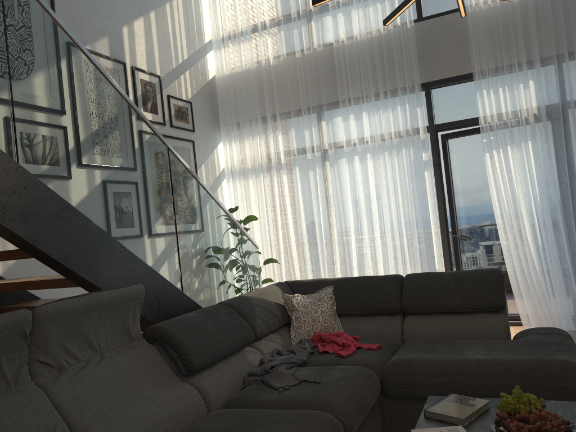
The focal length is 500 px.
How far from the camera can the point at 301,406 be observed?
2199 mm

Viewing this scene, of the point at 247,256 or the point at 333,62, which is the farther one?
the point at 333,62

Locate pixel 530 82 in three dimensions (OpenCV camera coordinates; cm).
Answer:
(224, -123, 460)

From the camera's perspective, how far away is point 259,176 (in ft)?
18.4

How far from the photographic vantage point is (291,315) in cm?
339

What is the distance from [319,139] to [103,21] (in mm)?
2345

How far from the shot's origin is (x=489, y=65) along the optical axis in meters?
4.61

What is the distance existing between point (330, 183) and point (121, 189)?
3.05 m

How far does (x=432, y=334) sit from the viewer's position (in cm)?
320

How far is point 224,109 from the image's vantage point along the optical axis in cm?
580

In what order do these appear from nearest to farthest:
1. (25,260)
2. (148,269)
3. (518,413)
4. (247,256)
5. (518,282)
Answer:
1. (518,413)
2. (148,269)
3. (25,260)
4. (247,256)
5. (518,282)

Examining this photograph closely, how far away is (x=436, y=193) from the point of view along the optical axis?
5.06 m

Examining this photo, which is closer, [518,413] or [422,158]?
[518,413]

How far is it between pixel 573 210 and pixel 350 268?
84.8 inches

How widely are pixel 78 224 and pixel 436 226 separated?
11.4 feet

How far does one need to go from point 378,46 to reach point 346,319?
296 cm

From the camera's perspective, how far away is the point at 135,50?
468 cm

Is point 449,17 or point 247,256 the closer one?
point 247,256

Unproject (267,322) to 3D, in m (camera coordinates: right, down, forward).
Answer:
(-0.13, 0.67, 3.16)

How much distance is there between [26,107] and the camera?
2.19 metres

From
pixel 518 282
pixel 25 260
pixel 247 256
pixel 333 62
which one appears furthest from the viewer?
pixel 333 62

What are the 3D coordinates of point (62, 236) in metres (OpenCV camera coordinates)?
(-1.01, 0.09, 2.24)

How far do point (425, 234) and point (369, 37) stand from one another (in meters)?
2.09
